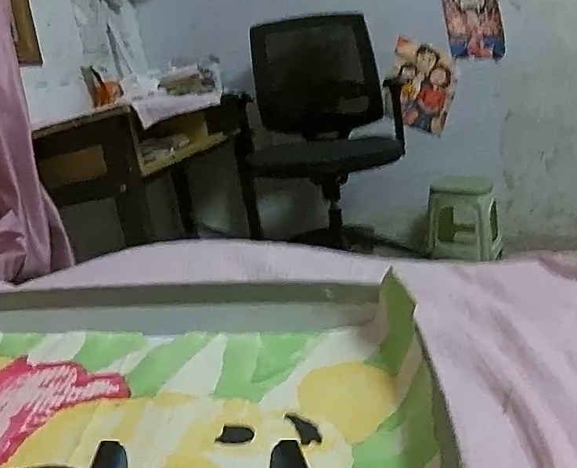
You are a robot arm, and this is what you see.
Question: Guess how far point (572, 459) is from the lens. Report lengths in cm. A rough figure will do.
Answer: The z-distance from the camera to point (572, 459) is 17 cm.

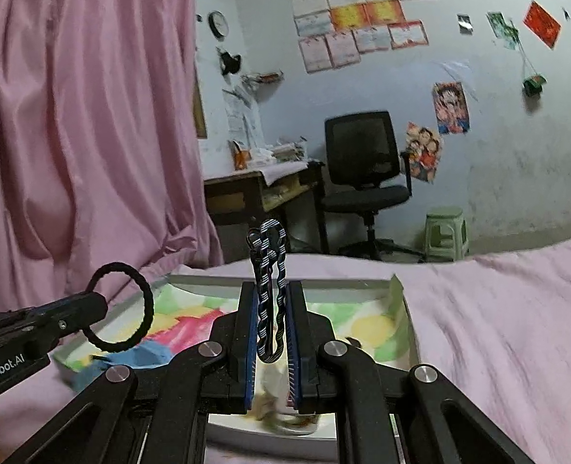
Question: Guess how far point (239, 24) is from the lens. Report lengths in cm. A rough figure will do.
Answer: The z-distance from the camera to point (239, 24) is 191 cm.

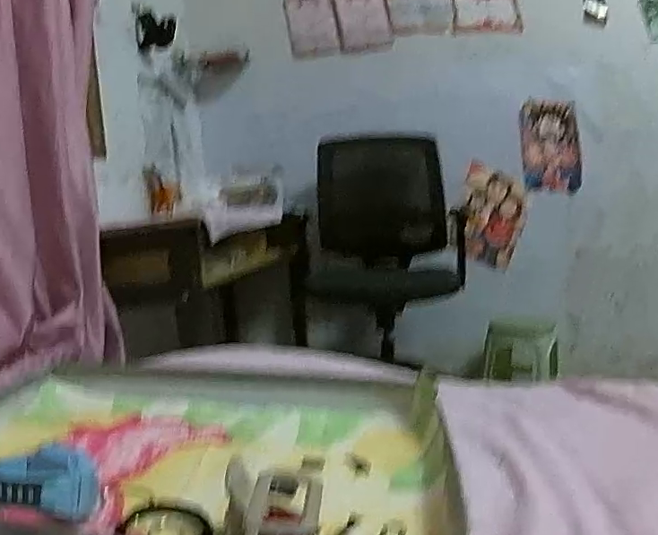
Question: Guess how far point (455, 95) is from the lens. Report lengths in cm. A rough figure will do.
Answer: The z-distance from the camera to point (455, 95) is 209 cm.

